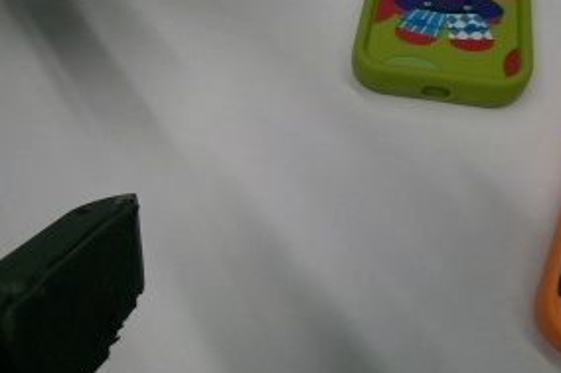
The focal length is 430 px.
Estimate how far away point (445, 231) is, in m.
0.16
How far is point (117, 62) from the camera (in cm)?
21.2
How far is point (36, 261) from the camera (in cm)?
6.2
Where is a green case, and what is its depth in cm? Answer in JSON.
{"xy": [443, 44], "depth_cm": 18.6}
